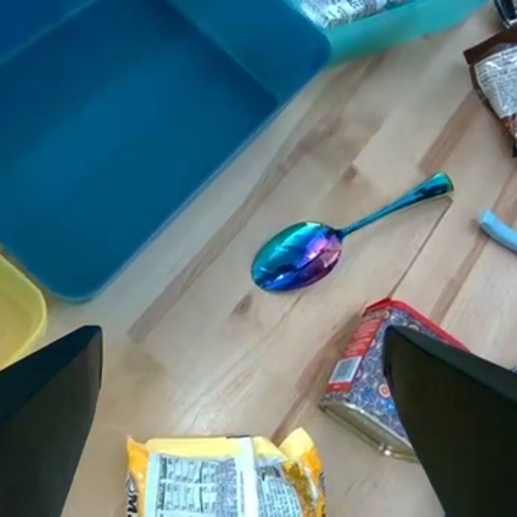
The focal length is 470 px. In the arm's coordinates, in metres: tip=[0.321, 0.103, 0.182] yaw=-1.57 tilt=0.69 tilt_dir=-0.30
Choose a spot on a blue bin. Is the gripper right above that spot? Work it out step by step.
Blue bin: at (71, 129)
Where the gripper would land: (148, 385)
Offset right in the image ~ -0.061 m
Offset up in the image ~ 0.173 m
Image right, in the arm's axes = (cos(yaw), sin(yaw)) = (cos(-1.57), sin(-1.57)) = (0.001, -1.000)
Image up, in the arm's axes = (-sin(yaw), cos(yaw)) = (1.000, 0.001)
Move = offset right * image right + offset up * image up = -0.061 * (0.001, -1.000) + 0.173 * (1.000, 0.001) = (0.173, 0.061) m
Goal = tip + move = (0.321, 0.103) + (0.173, 0.061) = (0.494, 0.164) m
Distance to move = sqrt(0.173**2 + 0.061**2) = 0.183 m
Lined up (within 0.02 m)? 0.183 >= 0.02, so no
